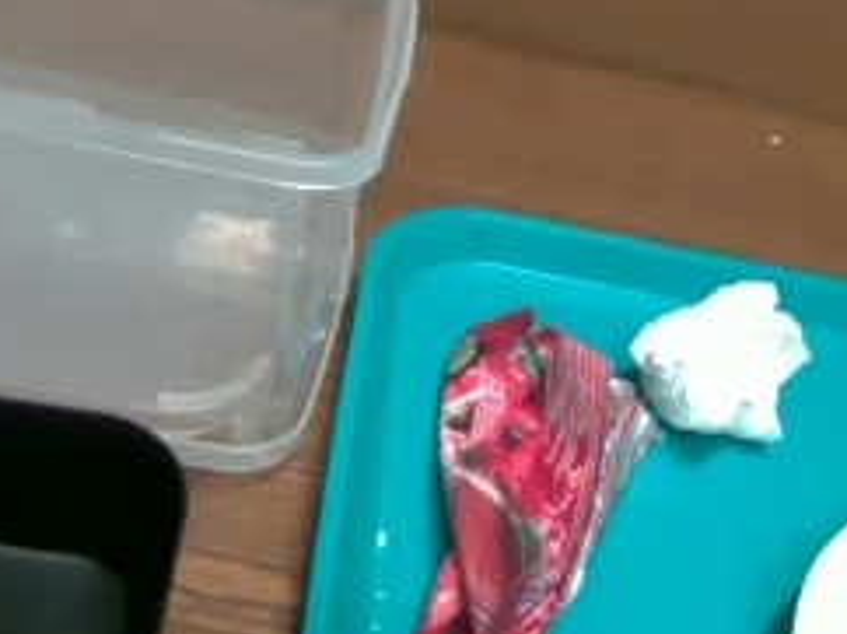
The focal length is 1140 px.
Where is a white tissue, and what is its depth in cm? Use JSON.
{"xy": [715, 348], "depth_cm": 36.7}
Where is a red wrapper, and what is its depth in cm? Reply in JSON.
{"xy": [544, 425], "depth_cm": 33.5}
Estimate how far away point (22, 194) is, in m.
0.276
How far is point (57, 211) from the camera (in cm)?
28.0
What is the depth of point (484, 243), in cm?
42.9
